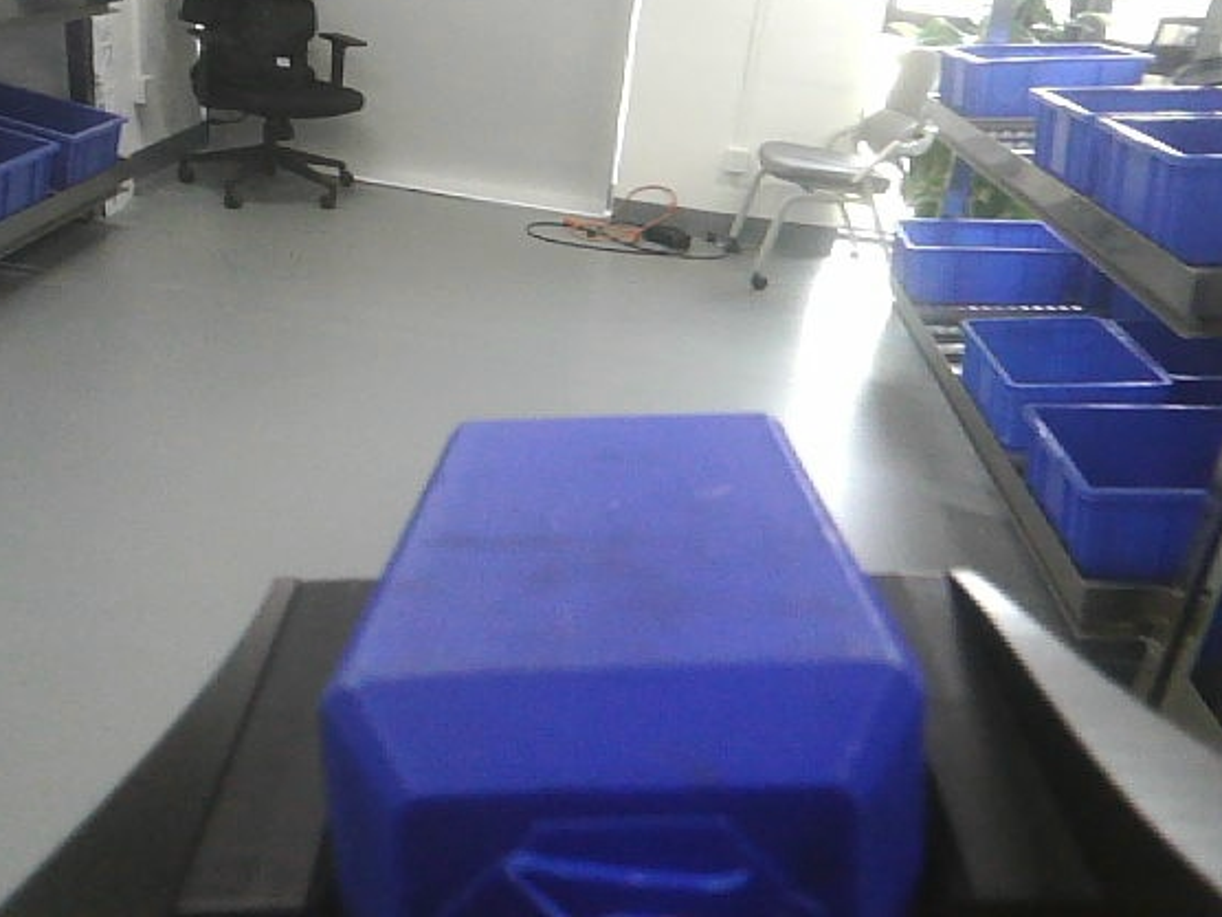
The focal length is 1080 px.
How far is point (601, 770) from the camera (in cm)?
6.4
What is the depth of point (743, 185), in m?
3.747
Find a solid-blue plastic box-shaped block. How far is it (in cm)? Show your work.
Position in the image: (627, 687)
Edges: (339, 666), (915, 666)
Size in the image = 915 - 339 = 576 px
Real size ~ 3.7 cm
Distance from the camera = focal length * real size / size in the image = 1080 * 3.7 / 576 = 6.9 cm
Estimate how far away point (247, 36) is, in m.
3.437
